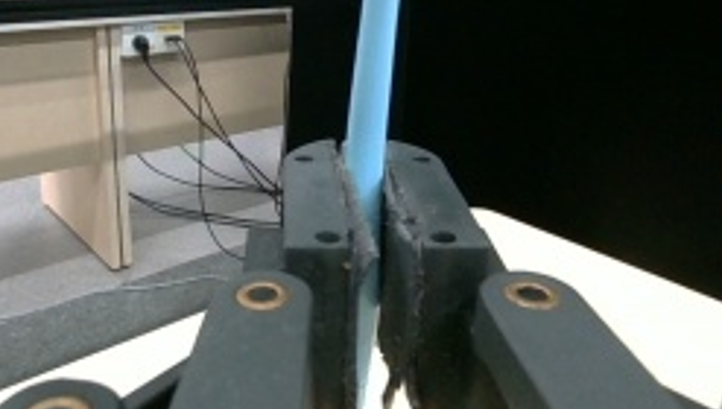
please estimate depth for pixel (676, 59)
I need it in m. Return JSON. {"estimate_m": 1.07}
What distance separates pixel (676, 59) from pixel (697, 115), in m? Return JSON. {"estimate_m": 0.10}
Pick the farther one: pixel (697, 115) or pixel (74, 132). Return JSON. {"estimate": "pixel (74, 132)"}
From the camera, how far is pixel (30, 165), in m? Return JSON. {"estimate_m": 1.48}
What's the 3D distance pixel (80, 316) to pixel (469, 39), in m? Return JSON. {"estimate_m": 1.15}
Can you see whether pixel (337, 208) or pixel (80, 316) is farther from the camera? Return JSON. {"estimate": "pixel (80, 316)"}
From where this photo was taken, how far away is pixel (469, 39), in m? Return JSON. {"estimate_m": 1.32}
